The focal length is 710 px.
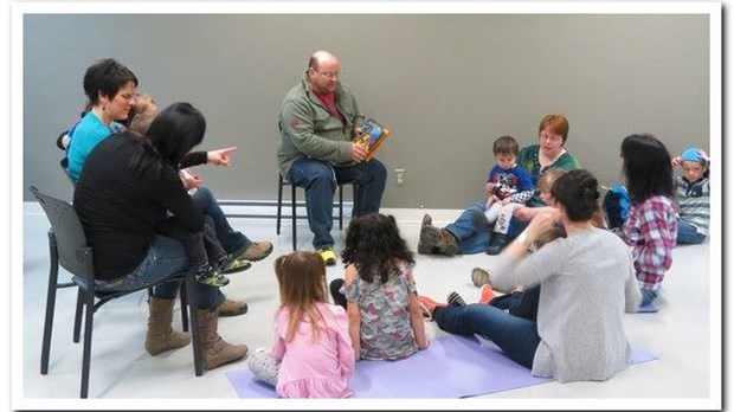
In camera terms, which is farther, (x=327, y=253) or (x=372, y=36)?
(x=372, y=36)

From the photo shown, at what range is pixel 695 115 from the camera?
4941 millimetres

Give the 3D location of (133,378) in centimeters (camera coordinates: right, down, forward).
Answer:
(-88, 65, 268)

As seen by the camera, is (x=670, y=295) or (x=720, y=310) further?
(x=670, y=295)

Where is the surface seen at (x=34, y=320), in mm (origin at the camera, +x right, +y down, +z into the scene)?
(-1502, 517, 3203)

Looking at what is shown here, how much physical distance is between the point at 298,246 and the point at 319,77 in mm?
1069

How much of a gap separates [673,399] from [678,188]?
2.50 meters

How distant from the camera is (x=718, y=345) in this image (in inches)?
105

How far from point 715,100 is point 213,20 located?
3.43 meters

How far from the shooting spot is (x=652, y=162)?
123 inches

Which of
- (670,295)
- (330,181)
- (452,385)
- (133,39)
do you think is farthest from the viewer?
(133,39)

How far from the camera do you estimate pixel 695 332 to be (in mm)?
3066

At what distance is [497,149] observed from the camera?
446 cm

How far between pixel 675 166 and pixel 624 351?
2549 mm

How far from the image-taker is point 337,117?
442cm

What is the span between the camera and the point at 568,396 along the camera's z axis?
2475 mm

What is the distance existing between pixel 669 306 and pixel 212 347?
6.99 feet

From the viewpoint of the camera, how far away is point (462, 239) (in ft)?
14.1

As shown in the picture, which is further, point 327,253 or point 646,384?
point 327,253

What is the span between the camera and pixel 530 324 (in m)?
2.65

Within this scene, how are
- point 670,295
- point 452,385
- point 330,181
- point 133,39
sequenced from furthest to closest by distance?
point 133,39 > point 330,181 > point 670,295 > point 452,385

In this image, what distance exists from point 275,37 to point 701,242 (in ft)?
10.2

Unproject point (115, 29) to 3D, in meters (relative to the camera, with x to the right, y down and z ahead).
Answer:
(-1.77, -1.25, 4.98)
